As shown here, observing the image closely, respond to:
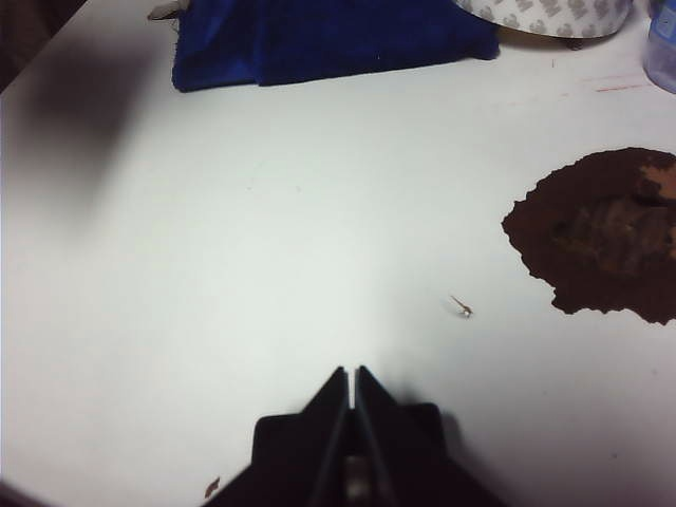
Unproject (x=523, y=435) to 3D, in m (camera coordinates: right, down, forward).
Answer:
(0.053, 0.054, 0.143)

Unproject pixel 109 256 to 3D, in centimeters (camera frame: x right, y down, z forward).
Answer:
(-10.1, 0.2, 20.8)

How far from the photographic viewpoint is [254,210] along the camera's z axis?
0.718 feet

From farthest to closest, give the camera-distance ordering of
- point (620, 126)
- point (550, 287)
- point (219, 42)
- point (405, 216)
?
1. point (219, 42)
2. point (620, 126)
3. point (405, 216)
4. point (550, 287)

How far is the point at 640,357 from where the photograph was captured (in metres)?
0.16

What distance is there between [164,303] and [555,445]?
143 mm

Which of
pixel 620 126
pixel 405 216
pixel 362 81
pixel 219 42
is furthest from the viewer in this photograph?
pixel 219 42

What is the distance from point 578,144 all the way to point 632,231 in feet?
0.20

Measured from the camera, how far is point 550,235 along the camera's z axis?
0.640 ft

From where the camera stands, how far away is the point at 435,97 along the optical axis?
27.1 centimetres

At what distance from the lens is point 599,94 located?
0.26 meters

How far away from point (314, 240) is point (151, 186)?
0.09m

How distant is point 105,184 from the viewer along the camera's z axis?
244 mm

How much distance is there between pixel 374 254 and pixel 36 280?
0.464 ft

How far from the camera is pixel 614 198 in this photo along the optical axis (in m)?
0.21

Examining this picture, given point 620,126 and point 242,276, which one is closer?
point 242,276

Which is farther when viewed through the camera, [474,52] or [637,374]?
[474,52]

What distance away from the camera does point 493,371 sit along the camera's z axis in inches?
6.18

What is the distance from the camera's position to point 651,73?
0.860ft

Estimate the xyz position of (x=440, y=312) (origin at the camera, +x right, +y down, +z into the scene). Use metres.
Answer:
(0.035, 0.022, 0.174)

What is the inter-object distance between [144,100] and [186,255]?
0.15 m

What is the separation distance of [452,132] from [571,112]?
6.4 centimetres

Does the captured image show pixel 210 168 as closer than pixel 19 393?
No
